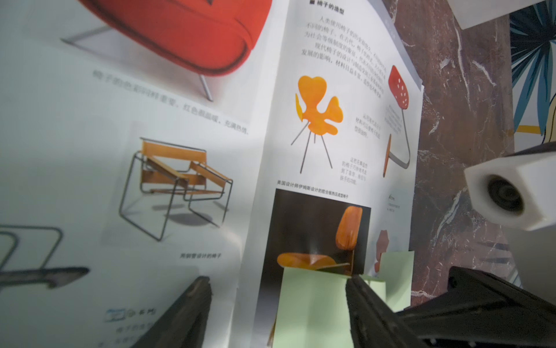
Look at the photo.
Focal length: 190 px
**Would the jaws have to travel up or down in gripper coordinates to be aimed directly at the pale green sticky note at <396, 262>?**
The gripper should go down.

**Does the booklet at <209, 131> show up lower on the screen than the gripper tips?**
No.

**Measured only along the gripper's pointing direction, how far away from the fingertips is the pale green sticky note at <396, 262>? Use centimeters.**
Around 6.5 cm to go.

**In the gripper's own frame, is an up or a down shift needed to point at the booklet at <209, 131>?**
Move up.

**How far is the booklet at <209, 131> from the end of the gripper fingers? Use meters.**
Around 0.078 m to the booklet at <209, 131>.

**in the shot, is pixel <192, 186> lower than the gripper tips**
No.

